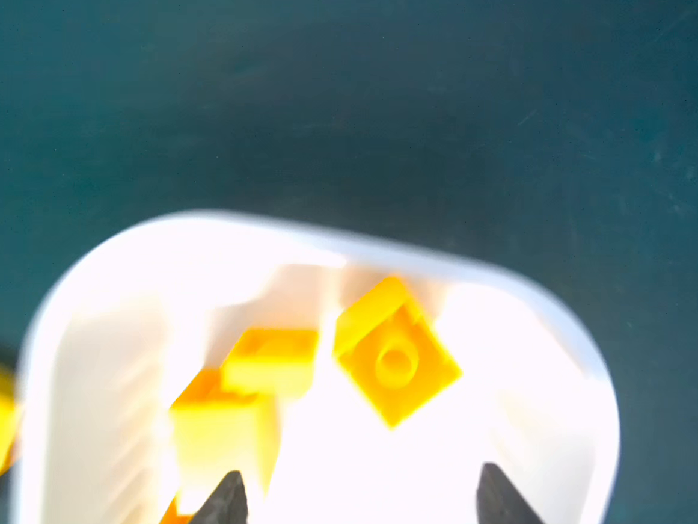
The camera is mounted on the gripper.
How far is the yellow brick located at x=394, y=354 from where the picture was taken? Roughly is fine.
About 0.13m.

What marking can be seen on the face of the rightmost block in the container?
A round ring shape

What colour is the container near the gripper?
White

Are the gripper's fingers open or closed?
Open

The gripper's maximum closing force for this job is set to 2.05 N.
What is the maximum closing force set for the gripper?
The maximum closing force is set to 2.05 N.

